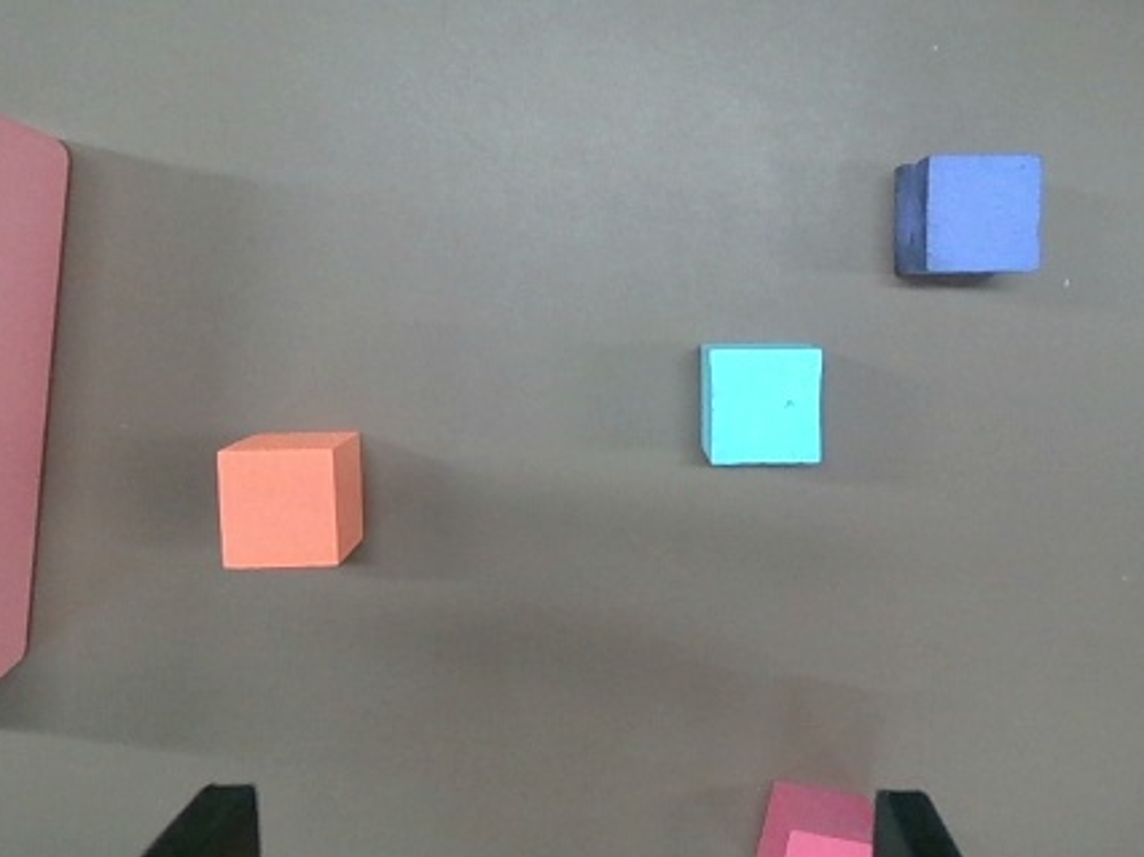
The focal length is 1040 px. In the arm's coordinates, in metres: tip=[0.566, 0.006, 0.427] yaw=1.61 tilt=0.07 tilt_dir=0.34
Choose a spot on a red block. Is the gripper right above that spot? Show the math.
Red block: pixel (817, 839)
Going straight down, the gripper lands at: (604, 414)
Offset right in the image ≈ 0.112 m
Offset up in the image ≈ -0.228 m
Image right, in the arm's axes = (cos(yaw), sin(yaw)) = (cos(1.61), sin(1.61)) = (-0.039, 0.999)
Image up, in the arm's axes = (-sin(yaw), cos(yaw)) = (-0.999, -0.039)
Move = offset right × image right + offset up × image up = 0.112 × (-0.039, 0.999) + (-0.228) × (-0.999, -0.039) = (0.223, 0.121) m
Target = tip + move = (0.566, 0.006) + (0.223, 0.121) = (0.789, 0.127) m
Distance to move = √(0.223² + 0.121²) = 0.254 m
Lined up (within 0.02 m)? 0.254 ≥ 0.02, so no
